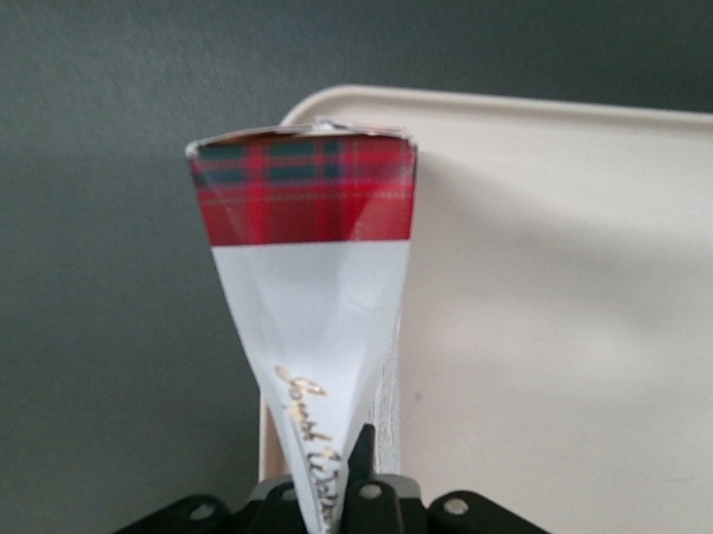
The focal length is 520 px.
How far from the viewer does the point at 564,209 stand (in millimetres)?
217

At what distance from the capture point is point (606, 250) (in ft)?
0.72

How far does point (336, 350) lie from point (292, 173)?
3.8 centimetres

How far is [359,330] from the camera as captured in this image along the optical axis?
111 mm

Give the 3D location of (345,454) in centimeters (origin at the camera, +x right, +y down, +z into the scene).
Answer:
(-0.2, 4.0, 11.1)

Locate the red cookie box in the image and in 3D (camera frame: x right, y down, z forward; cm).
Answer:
[308, 262], at (-1.0, -0.1, 10.8)

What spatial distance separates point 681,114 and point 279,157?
181 millimetres

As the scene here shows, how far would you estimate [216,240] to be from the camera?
0.11 metres

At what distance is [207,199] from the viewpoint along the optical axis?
0.11 meters

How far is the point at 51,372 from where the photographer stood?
24.1cm

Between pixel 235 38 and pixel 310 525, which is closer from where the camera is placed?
pixel 310 525

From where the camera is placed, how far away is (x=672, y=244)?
217 millimetres

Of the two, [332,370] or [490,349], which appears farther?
[490,349]

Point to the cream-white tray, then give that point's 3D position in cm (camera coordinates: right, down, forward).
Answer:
(590,329), at (10.3, 2.8, 22.4)

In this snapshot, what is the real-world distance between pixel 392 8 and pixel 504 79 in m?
0.05

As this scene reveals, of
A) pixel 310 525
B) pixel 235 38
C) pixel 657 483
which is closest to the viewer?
pixel 310 525

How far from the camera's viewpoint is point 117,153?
0.728 ft

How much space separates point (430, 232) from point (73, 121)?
0.15 m

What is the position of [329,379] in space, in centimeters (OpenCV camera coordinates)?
(-0.6, 2.4, 11.0)
